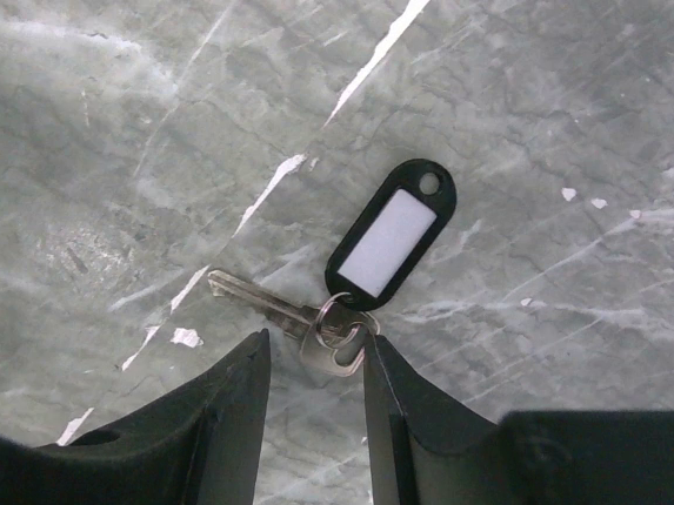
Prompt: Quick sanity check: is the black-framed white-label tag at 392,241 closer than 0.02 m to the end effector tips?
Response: no

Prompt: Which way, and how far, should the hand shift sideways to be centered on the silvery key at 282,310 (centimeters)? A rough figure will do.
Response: 1 cm to the left

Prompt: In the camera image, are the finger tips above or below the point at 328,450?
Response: above

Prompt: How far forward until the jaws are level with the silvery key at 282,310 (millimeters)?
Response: 8 mm

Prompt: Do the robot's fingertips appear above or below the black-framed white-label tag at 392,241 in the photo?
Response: below

